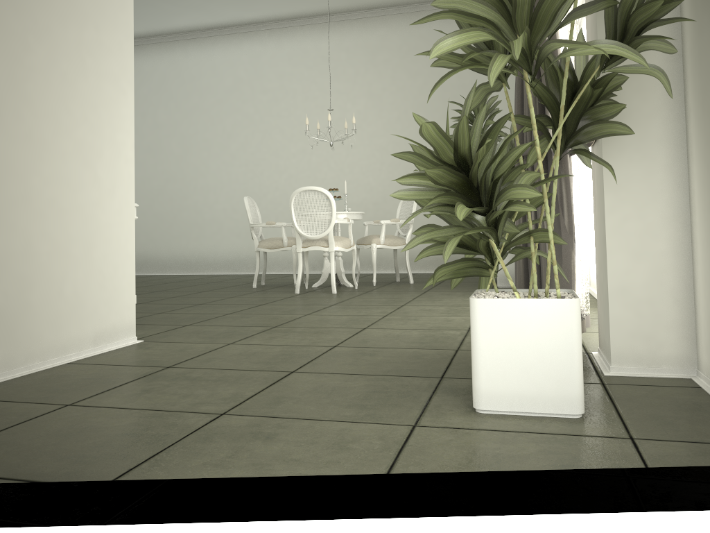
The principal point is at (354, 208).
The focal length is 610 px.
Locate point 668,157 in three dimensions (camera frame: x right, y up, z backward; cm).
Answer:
(120, 19, -235)

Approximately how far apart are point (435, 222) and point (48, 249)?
6699 millimetres

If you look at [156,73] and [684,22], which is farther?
[156,73]

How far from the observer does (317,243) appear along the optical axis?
20.1 ft

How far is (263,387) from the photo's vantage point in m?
2.28

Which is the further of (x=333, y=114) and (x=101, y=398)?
(x=333, y=114)

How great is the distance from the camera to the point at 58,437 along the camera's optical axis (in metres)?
1.75

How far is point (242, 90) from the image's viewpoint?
32.4 ft

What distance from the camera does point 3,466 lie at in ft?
5.02

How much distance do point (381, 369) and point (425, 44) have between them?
7333 millimetres

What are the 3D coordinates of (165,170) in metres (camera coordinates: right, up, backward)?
(-3.16, 0.64, -10.21)

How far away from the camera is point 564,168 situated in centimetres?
285

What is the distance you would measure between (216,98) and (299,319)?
6645 mm

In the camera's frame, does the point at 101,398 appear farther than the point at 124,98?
No

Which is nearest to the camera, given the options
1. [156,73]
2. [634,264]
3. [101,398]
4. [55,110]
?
[101,398]

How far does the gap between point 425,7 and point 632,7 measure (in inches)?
302

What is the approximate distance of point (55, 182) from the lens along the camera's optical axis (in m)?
2.85

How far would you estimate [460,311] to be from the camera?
438cm

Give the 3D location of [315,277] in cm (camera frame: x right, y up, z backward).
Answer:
(-56, -96, -861)

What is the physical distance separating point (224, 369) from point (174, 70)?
8.55m

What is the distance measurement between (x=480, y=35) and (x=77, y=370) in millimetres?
2184

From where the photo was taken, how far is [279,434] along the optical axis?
5.67 ft

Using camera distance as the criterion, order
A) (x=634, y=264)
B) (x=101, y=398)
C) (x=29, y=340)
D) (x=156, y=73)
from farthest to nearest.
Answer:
(x=156, y=73) > (x=29, y=340) > (x=634, y=264) > (x=101, y=398)
